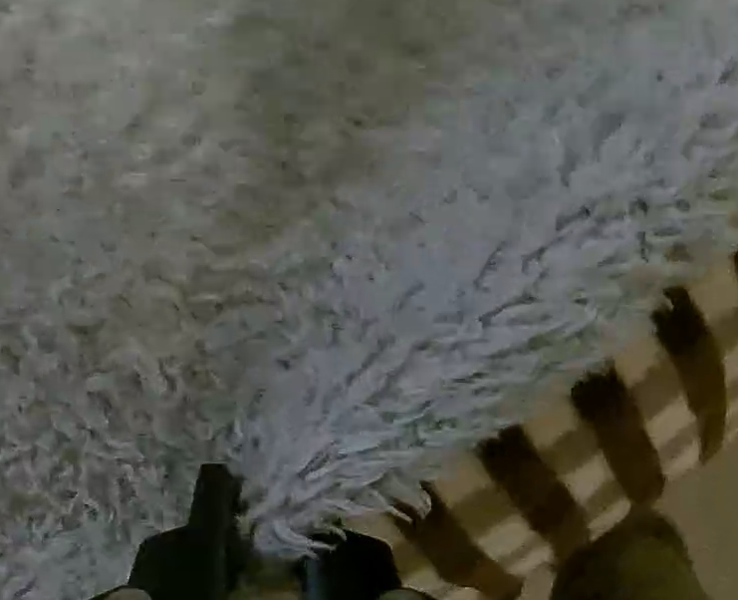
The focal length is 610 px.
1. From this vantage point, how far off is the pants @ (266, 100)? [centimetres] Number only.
10.3
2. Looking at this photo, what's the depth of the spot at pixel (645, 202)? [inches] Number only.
3.4
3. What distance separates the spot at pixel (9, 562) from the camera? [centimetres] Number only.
10.2
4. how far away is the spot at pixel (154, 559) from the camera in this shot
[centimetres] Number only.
7.9
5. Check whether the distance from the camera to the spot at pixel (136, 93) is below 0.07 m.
No.
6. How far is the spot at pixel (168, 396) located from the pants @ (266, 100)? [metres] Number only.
0.055
